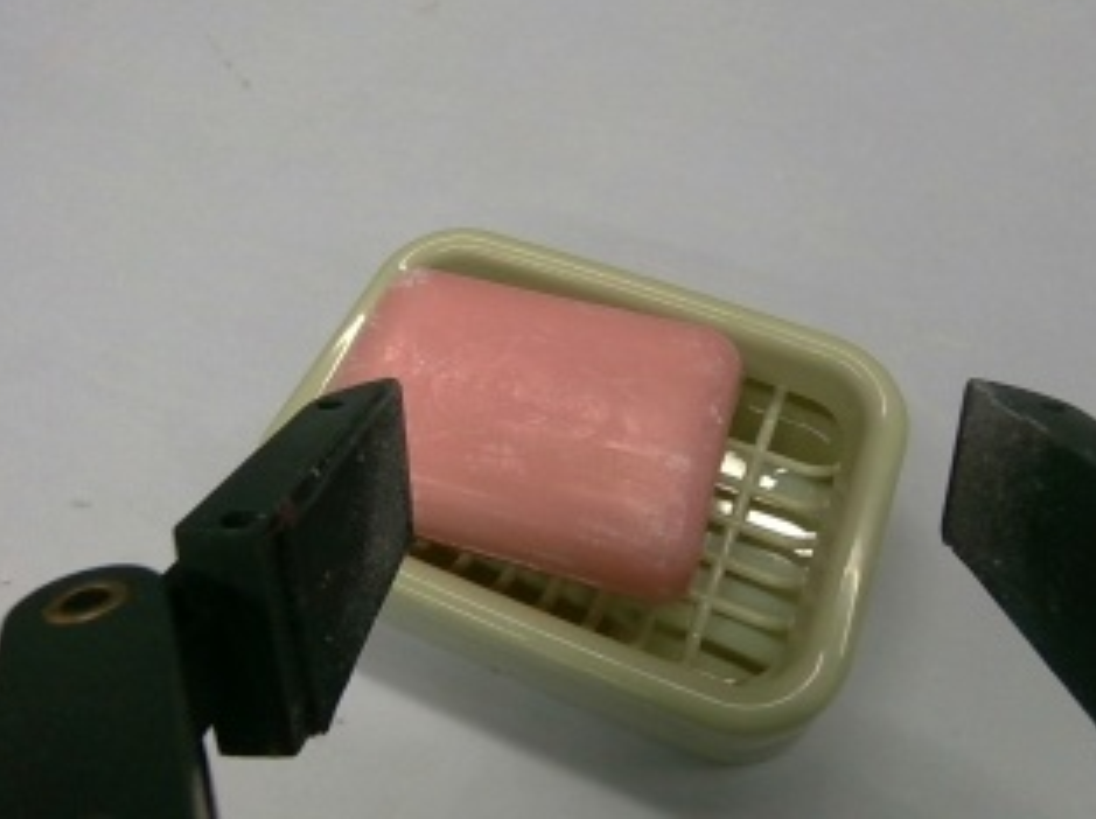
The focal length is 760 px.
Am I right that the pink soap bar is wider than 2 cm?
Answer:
yes
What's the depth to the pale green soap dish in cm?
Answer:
about 14.2 cm
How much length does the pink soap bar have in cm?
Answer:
about 7.6 cm
